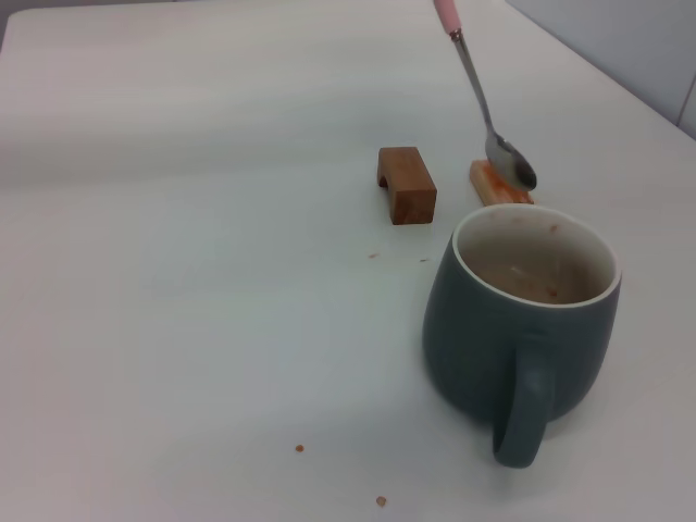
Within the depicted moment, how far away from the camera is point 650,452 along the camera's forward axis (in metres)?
0.337

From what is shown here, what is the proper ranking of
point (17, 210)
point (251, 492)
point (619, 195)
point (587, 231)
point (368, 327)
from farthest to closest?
point (619, 195) → point (17, 210) → point (368, 327) → point (587, 231) → point (251, 492)

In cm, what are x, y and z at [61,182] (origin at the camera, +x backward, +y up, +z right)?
(-48.8, 5.9, -21.6)

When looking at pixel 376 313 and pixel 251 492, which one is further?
pixel 376 313

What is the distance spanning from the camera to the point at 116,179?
496 mm

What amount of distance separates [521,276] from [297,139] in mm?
264

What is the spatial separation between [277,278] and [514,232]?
15.3cm

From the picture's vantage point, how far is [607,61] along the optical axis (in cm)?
70.3

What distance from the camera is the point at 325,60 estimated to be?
0.690 meters

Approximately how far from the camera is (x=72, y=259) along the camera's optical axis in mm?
423

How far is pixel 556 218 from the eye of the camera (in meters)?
0.347

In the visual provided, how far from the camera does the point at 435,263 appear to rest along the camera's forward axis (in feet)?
1.453

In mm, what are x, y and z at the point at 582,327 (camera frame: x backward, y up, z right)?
(-297, -29, 102)

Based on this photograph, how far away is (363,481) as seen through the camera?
314mm

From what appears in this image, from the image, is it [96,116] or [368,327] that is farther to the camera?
[96,116]

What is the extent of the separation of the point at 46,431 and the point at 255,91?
0.390 metres

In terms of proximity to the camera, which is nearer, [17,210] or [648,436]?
[648,436]

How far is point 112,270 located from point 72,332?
2.17 inches

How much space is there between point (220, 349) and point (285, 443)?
2.87 inches

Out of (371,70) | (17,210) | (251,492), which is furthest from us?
(371,70)

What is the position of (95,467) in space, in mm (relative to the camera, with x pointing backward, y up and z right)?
(-311, -96, -122)

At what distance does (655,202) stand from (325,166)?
25.9 centimetres

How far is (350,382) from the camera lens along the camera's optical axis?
0.360m
